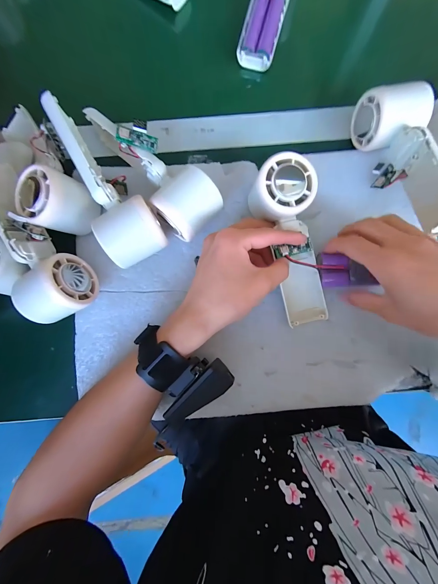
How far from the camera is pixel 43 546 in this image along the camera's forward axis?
0.598ft

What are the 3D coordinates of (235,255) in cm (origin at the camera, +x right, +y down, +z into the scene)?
(1.4, -3.1, 20.7)

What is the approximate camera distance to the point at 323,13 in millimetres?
583

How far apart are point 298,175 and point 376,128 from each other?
0.113 meters

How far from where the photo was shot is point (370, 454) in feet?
0.739

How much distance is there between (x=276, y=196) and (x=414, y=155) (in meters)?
0.155

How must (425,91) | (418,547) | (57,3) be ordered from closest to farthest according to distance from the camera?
(418,547) < (425,91) < (57,3)

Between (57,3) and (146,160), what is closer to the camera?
(146,160)

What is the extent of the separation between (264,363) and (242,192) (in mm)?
193

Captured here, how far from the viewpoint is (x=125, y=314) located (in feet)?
0.869

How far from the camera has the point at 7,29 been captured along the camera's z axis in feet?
1.185

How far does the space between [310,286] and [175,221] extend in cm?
15.4

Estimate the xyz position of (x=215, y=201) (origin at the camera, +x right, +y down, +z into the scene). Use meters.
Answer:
(-0.003, -0.088, 0.236)

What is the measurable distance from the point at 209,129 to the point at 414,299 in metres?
0.283

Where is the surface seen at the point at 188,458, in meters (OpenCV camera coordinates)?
(-0.052, 0.284, 0.415)

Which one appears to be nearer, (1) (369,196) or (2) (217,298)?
(2) (217,298)

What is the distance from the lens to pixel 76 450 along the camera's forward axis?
208 mm

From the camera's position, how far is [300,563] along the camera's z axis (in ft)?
0.583

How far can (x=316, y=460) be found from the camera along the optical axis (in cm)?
23.8

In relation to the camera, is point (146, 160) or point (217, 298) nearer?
point (217, 298)

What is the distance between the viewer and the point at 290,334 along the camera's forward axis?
0.865 ft

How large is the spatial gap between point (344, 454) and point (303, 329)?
4.76 inches

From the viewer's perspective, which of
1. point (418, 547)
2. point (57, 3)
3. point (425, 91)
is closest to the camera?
point (418, 547)
